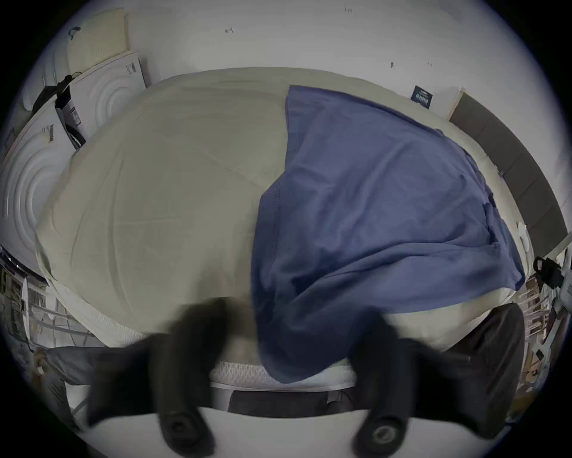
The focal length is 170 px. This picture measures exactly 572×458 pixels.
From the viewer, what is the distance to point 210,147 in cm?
21.4

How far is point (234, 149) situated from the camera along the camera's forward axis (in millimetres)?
211

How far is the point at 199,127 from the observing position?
0.247m

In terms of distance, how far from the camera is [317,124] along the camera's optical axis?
0.800 ft

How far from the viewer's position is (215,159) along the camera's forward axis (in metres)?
0.202

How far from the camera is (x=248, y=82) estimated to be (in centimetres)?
37.2

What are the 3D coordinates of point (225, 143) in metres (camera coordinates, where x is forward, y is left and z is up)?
(0.218, 0.089, 0.127)

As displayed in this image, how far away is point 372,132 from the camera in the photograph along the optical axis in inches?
9.77

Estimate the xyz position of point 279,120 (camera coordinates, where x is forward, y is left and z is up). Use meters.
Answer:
(0.256, 0.012, 0.191)

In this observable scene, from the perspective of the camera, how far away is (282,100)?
1.007 ft

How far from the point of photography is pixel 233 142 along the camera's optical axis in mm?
220
